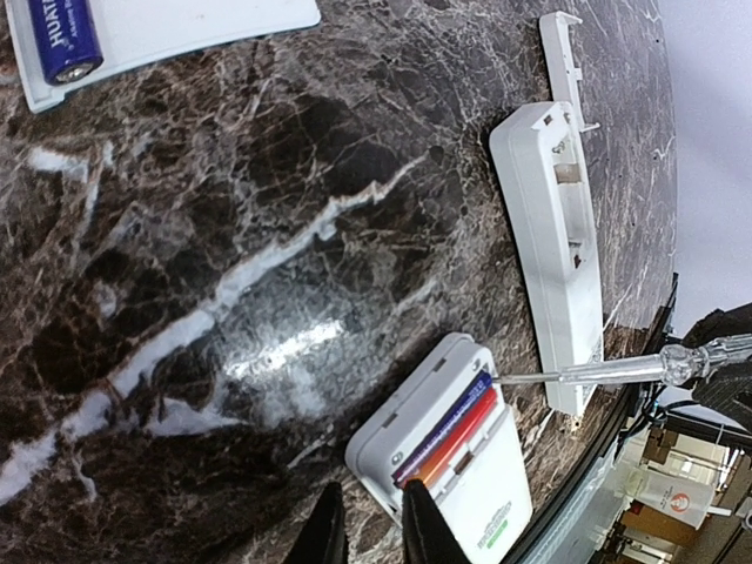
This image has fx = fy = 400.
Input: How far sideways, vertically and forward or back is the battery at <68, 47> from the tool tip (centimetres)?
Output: 4.6 centimetres to the left / 10.2 centimetres up / 1.1 centimetres back
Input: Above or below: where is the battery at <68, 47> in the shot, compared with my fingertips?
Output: above
